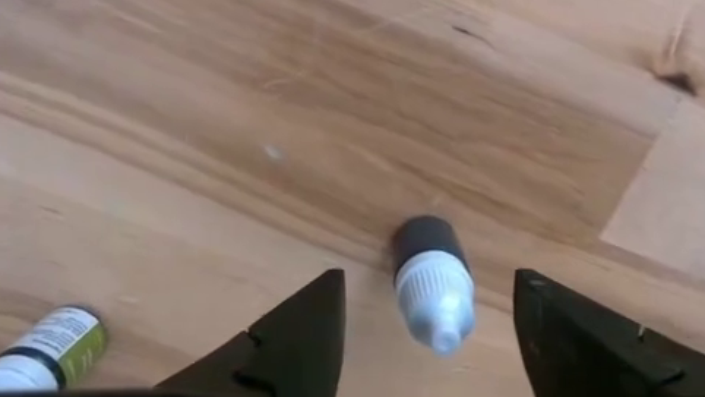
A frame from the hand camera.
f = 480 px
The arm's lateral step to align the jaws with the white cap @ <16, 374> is 0.104 meters left.
